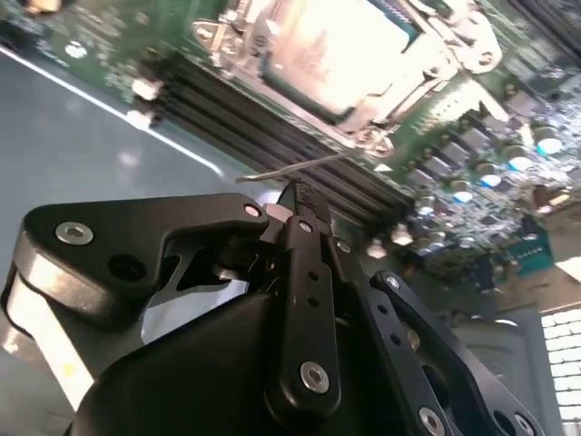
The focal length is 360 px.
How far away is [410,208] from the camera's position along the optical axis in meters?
0.192

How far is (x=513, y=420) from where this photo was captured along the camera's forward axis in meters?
0.081

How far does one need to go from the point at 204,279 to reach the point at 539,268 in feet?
0.606

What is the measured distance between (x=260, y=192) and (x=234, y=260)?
10.3cm

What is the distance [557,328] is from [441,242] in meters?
0.068

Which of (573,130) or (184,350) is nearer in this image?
(184,350)

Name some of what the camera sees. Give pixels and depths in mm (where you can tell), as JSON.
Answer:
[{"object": "cpu cover", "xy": [398, 96], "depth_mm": 144}, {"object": "wire locking lever", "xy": [300, 166]}]

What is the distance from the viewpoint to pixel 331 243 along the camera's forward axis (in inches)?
4.73

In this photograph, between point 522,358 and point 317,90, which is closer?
point 317,90

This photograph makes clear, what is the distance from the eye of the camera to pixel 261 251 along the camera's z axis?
0.111 m

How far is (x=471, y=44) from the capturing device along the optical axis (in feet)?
0.411

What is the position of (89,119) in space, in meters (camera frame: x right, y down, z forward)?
(-0.099, -0.048, 0.176)

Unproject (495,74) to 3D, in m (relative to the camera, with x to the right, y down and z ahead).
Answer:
(0.077, -0.053, 0.133)

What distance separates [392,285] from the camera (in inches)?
4.46

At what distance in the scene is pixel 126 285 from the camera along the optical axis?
0.216 ft

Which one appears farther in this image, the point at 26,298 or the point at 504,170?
the point at 504,170

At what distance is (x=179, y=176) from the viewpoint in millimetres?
186

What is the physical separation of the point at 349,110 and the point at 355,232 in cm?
9.2
